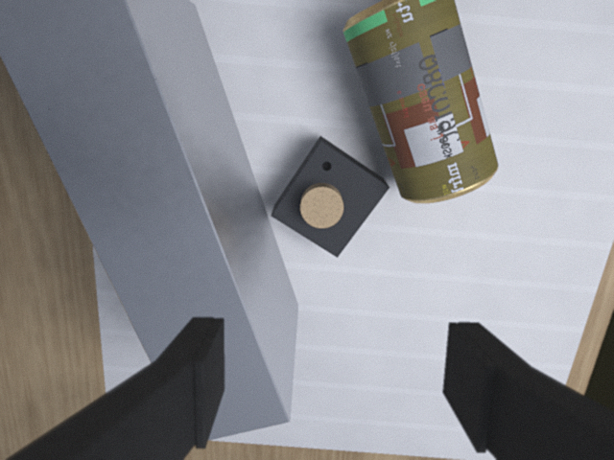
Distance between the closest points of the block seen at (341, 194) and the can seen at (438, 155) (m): 0.005 metres
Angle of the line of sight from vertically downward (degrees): 19°
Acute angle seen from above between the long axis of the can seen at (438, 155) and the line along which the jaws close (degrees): 66°
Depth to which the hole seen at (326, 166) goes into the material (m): 0.008 metres
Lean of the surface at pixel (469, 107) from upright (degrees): 55°
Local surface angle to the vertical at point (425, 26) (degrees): 79°
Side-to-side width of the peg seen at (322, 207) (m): 0.029 metres
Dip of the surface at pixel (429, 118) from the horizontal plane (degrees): 11°
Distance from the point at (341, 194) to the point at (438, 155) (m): 0.073 metres
